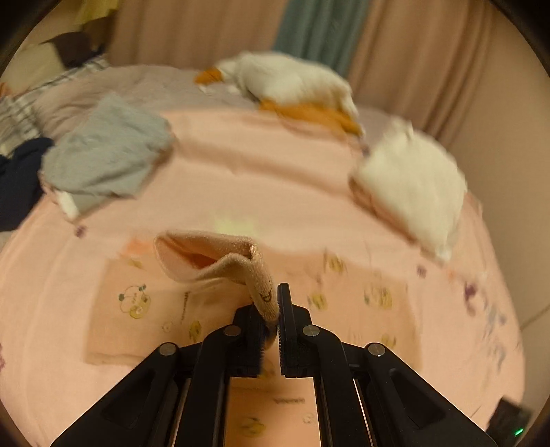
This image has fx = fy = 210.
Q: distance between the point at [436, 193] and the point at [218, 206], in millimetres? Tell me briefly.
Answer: The point at [436, 193] and the point at [218, 206] sit about 431 mm from each other.
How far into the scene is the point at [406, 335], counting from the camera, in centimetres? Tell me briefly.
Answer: Measured from the camera, the point at [406, 335] is 24 cm away.
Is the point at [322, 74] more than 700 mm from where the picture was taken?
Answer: no
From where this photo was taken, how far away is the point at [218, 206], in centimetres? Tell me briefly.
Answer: The depth of the point at [218, 206] is 34 cm.
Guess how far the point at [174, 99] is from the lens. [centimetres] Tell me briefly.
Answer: The point at [174, 99] sits 53 cm from the camera.
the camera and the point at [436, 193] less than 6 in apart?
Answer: no
